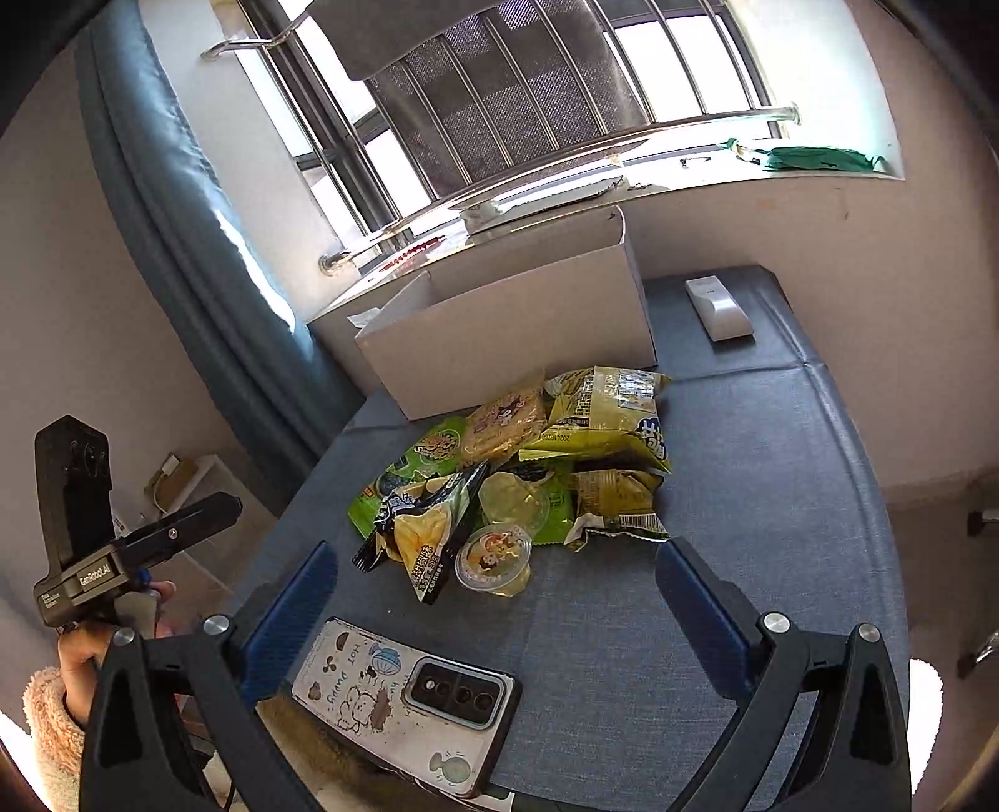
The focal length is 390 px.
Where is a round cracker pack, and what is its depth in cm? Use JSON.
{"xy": [506, 418], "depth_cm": 29.7}
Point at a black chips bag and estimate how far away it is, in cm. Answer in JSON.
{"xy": [424, 531], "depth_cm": 22.3}
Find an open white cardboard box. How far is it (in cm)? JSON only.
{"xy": [517, 330], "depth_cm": 33.7}
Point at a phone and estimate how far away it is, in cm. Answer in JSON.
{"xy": [406, 699], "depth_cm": 17.7}
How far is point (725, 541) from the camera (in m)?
0.183
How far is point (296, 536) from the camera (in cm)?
37.0
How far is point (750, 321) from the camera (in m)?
0.288
